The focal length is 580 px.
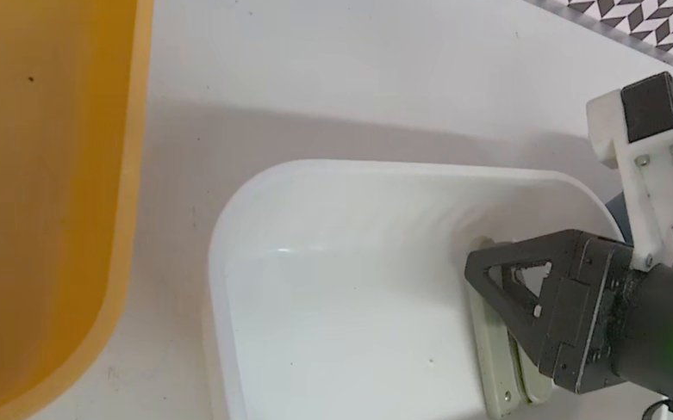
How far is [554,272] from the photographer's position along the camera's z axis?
263 mm

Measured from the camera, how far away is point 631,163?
0.258 metres

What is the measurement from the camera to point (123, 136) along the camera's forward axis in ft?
0.775

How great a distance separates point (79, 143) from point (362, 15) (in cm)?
19.8

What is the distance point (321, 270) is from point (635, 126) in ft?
0.586

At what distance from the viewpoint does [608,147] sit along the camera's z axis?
0.881 ft

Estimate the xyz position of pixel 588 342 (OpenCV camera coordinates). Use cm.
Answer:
(11.1, 5.6, 23.6)

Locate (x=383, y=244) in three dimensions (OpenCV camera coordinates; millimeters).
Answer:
(31, 20, 344)

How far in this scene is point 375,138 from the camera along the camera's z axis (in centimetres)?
37.8

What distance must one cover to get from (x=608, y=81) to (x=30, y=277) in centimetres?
47.7

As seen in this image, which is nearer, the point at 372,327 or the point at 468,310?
the point at 372,327

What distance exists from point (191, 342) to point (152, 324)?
0.057 ft

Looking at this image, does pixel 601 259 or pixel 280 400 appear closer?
pixel 601 259

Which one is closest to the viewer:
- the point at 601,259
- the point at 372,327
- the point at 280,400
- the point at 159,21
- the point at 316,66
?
the point at 601,259

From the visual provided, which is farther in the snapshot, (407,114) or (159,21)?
(407,114)

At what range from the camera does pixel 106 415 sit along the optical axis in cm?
26.4

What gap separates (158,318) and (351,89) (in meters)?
0.176

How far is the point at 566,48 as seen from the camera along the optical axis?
50.7 cm

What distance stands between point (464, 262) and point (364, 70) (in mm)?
142

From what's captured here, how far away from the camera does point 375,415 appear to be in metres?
0.304

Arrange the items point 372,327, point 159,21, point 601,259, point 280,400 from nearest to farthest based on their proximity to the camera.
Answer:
point 601,259, point 280,400, point 372,327, point 159,21

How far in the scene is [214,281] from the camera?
232 millimetres

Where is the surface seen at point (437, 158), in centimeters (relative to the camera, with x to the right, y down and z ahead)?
(7.2, -3.2, 39.4)
